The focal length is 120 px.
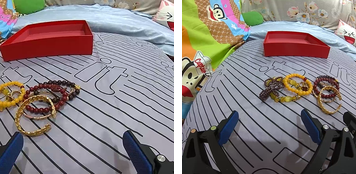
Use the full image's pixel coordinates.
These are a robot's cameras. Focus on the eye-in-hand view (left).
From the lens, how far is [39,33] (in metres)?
0.450

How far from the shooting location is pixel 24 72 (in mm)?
234

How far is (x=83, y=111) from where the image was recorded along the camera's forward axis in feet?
0.549

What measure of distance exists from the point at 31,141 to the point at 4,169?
0.236ft

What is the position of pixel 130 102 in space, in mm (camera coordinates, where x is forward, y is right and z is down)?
(182, 68, 22)

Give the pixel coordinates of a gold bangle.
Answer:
(32, 118)

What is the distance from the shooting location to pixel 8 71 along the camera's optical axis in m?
0.243

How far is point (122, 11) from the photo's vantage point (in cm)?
97.2

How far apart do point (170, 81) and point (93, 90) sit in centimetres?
18.1

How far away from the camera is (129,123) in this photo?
15.4 cm

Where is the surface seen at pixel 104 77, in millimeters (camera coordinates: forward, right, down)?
(228, 33, -18)

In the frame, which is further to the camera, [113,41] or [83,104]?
[113,41]

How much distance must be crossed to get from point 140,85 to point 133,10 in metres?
1.266

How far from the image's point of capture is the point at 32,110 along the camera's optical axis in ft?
0.527

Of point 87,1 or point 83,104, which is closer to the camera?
point 83,104

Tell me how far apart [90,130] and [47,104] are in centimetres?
7.5

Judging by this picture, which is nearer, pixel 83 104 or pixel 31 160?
pixel 31 160

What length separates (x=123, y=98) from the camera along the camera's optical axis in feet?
0.620
